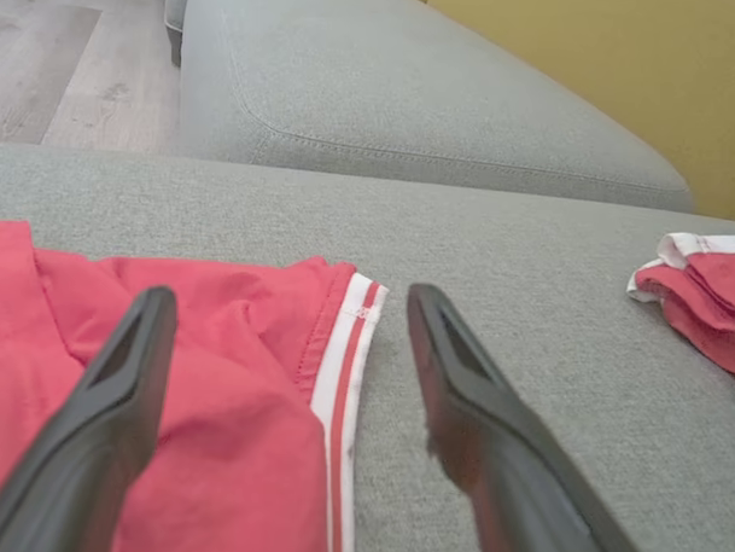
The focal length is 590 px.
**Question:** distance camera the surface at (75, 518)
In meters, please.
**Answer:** Roughly 0.063 m.

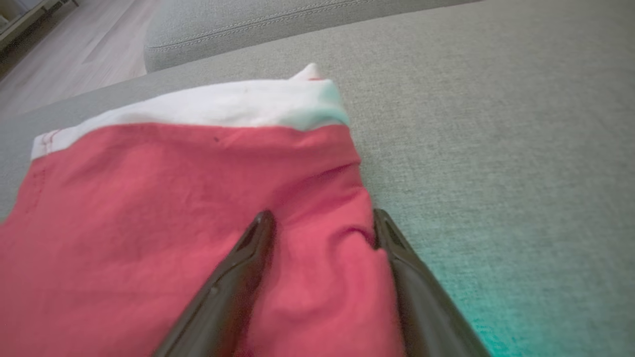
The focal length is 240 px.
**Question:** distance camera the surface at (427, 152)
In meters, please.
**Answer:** Roughly 0.113 m.

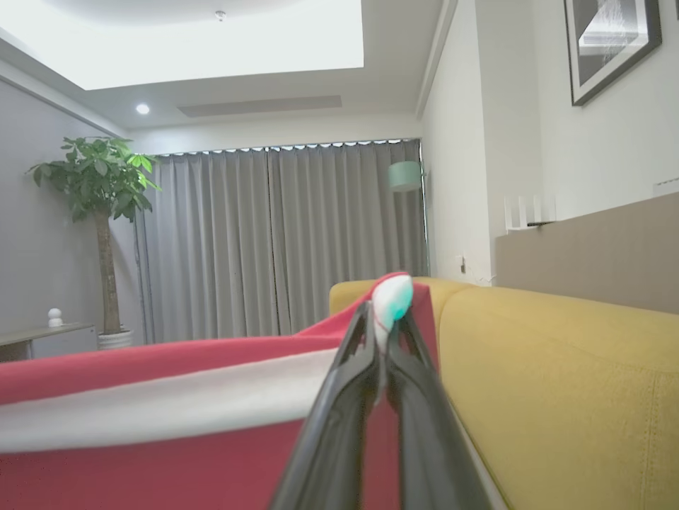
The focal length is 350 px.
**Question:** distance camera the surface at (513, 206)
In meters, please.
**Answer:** Roughly 1.525 m.

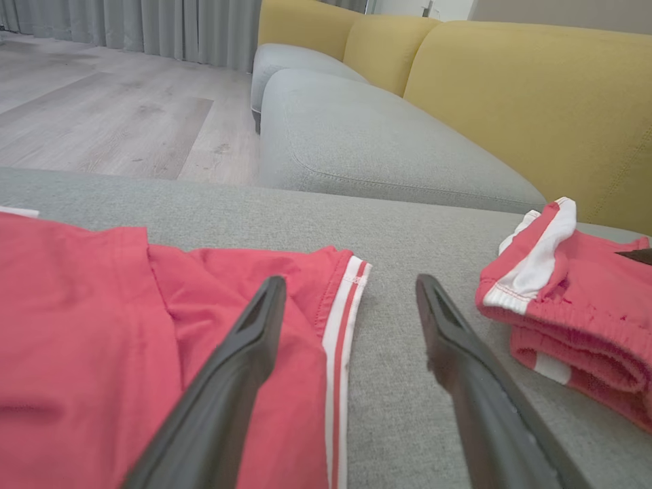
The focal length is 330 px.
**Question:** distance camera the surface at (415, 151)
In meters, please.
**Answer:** Roughly 0.623 m.

